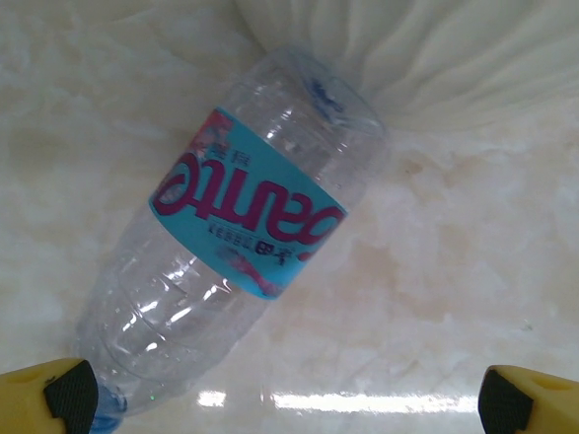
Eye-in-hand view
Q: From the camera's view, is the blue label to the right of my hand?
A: nope
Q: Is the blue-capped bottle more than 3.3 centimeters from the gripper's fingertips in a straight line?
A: yep
